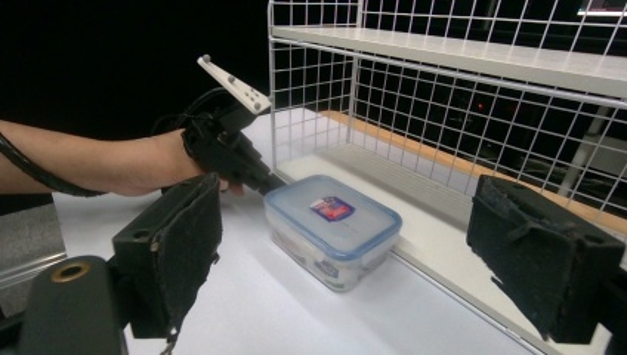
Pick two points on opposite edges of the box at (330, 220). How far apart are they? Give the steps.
Physical span: about 9.2 cm
Edges: (298, 260), (354, 191)
Apparent span = sqrt((354 - 298)^2 + (260 - 191)^2) = 89 px
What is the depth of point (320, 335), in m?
0.251
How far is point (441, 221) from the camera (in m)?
0.366
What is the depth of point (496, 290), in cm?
27.8
